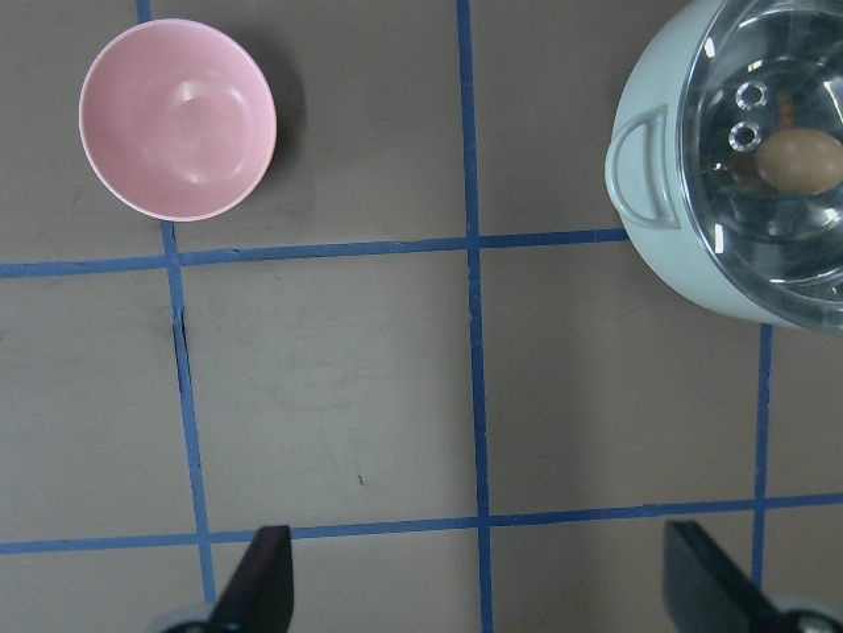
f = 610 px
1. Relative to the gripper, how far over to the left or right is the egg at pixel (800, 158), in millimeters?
It's 245 mm right.
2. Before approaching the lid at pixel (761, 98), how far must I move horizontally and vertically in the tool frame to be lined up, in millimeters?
You'd move 232 mm right and 187 mm up.
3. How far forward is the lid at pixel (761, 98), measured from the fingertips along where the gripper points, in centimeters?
Around 30.0 cm to go.
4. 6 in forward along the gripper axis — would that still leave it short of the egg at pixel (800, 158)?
Yes.
